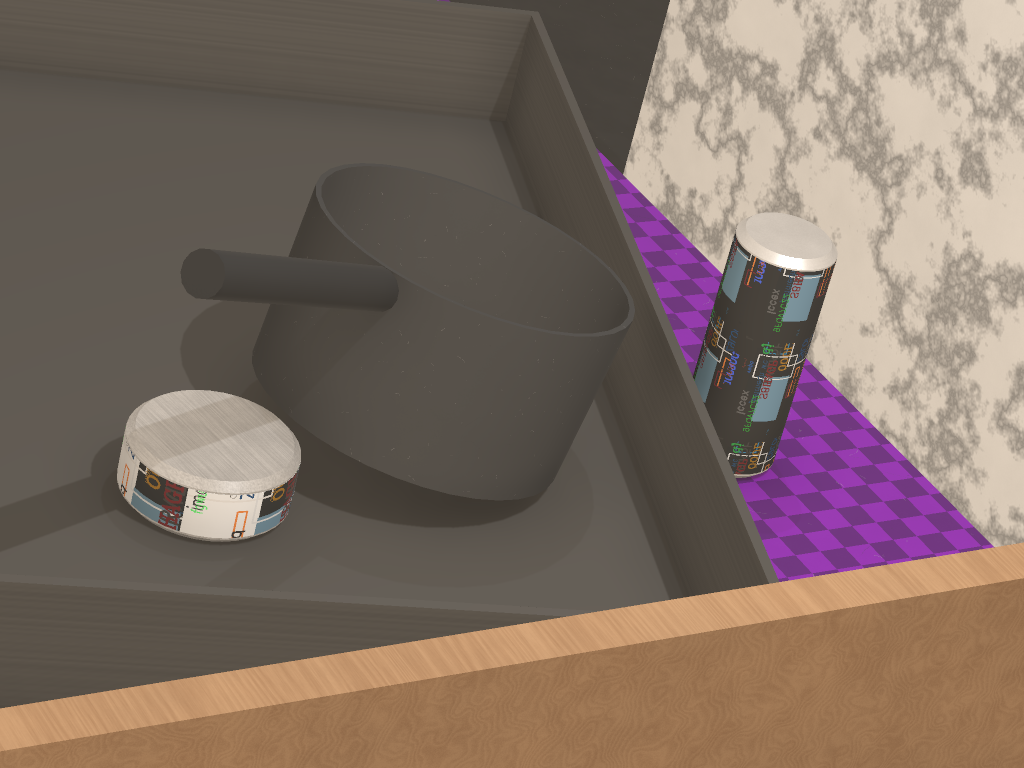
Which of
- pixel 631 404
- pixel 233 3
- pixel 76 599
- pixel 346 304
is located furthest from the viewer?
pixel 233 3

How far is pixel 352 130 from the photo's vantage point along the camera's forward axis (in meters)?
1.99

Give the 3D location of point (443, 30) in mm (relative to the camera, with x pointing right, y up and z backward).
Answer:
(-40, 208, -1998)

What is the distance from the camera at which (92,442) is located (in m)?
1.66

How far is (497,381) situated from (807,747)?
1.251 feet

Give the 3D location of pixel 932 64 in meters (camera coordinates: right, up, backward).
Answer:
(0.256, 0.195, -2.069)

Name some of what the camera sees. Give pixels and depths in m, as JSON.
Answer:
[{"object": "pot", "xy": [420, 347], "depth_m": 1.604}]

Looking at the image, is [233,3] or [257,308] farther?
[233,3]

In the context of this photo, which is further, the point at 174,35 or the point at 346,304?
the point at 174,35

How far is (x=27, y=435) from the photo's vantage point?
164.8 cm

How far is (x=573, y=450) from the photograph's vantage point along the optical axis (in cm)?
174.5

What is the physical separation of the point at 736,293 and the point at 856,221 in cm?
45.4

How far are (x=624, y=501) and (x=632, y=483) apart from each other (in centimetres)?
1.9

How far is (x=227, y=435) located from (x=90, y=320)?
0.528ft

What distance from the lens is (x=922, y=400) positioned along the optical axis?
211.0cm

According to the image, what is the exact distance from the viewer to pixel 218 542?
63.28 inches

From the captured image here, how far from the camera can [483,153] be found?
2.00 m

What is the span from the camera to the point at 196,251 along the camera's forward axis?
145.2cm
